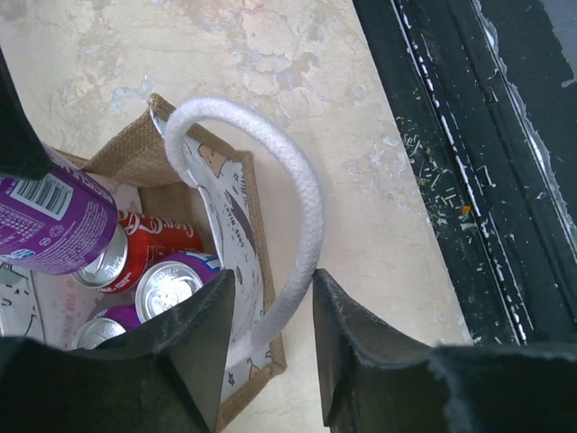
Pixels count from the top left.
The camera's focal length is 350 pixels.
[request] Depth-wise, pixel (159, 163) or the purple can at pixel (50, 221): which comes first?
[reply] the purple can at pixel (50, 221)
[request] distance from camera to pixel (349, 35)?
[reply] approximately 35.3 centimetres
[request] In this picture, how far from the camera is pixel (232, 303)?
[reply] approximately 13.6 centimetres
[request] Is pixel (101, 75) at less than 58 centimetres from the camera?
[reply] yes
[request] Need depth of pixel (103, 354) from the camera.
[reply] approximately 6.2 centimetres
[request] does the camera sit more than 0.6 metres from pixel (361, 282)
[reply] no
